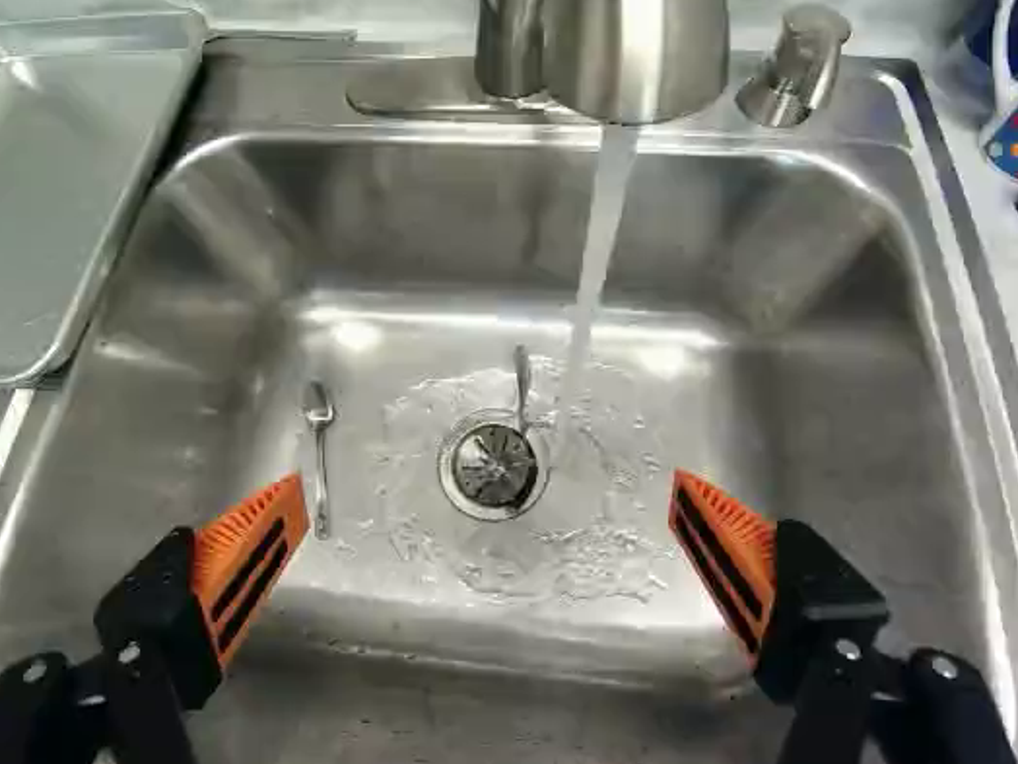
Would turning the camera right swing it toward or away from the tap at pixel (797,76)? toward
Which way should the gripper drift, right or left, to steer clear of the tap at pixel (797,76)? left
